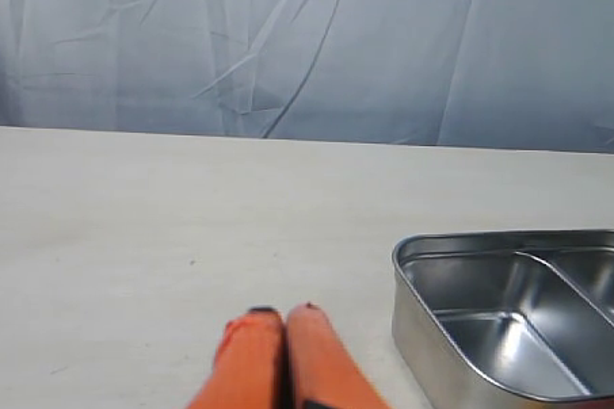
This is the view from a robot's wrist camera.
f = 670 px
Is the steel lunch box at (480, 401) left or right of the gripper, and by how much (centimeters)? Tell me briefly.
Around 10.3 cm to the right.
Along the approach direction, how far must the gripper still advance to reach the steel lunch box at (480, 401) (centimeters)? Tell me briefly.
Roughly 18.2 cm ahead of the tips.
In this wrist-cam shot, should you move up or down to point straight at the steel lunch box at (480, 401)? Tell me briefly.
Move the hand down.
